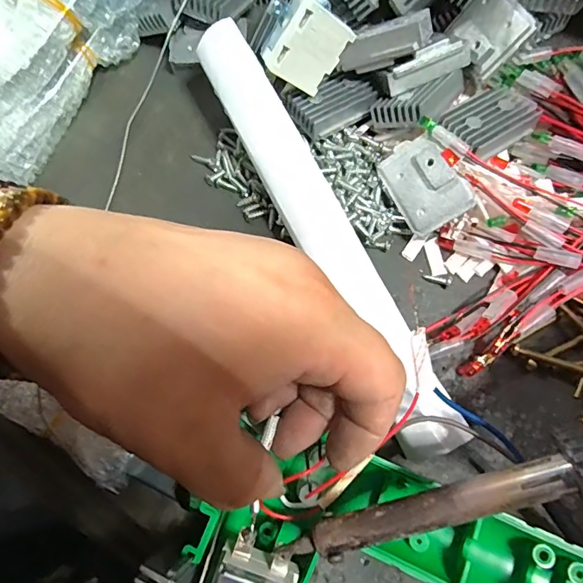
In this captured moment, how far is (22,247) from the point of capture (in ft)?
0.354

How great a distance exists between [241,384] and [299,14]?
175mm

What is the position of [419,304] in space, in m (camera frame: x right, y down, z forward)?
(0.064, 0.007, 0.222)

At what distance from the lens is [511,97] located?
0.231 metres

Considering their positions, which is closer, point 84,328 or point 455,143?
point 84,328

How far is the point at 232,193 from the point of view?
0.244m

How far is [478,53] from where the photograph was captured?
0.744 ft

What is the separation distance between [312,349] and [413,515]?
70 millimetres

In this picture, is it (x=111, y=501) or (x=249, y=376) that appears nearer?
(x=249, y=376)

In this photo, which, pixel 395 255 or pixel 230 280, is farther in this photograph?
pixel 395 255

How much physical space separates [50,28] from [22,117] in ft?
0.161

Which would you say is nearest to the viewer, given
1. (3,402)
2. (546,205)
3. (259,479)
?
(259,479)

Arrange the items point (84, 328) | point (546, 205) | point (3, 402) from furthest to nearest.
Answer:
point (546, 205) > point (3, 402) > point (84, 328)

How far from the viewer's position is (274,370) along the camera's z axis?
0.120 m

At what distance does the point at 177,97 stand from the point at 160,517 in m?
0.228

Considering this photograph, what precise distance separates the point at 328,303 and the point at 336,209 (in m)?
0.103

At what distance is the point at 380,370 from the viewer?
0.133 m

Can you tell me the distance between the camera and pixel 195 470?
0.121 metres

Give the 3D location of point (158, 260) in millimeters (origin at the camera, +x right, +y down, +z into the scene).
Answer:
(-34, -8, 115)

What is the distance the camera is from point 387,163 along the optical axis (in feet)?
0.751

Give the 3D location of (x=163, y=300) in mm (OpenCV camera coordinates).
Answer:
(-32, 2, 110)

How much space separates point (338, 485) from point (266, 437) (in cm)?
3.5

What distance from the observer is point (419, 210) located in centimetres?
21.9
